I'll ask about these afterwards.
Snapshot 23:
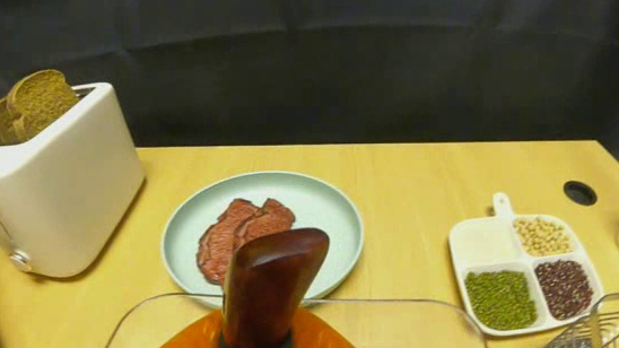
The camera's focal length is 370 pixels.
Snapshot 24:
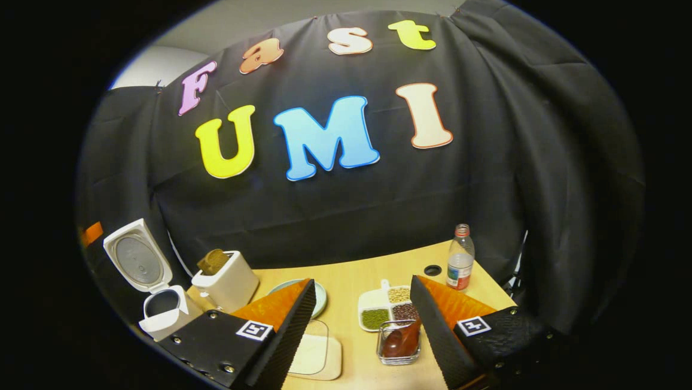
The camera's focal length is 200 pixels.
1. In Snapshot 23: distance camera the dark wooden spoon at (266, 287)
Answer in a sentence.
Measured from the camera, the dark wooden spoon at (266, 287) is 90mm away.
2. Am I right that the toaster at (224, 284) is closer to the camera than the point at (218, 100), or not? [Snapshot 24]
yes
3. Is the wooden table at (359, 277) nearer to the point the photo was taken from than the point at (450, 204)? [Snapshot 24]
yes
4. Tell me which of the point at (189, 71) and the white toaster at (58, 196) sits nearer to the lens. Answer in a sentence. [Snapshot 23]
Of the point at (189, 71) and the white toaster at (58, 196), nearest the camera position is the white toaster at (58, 196).
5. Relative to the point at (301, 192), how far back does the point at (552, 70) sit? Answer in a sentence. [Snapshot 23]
The range offset of the point at (552, 70) beyond the point at (301, 192) is 121mm.
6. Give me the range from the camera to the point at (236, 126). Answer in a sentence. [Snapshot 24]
The camera sees the point at (236, 126) at a depth of 656mm.
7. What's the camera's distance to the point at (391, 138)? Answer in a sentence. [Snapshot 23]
The point at (391, 138) lies at roughly 640mm from the camera.
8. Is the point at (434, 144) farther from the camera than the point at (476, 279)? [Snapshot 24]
yes
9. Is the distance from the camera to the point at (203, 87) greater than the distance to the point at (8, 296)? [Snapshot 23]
yes
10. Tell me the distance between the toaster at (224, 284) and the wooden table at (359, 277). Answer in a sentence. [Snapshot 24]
The toaster at (224, 284) and the wooden table at (359, 277) are 423mm apart.
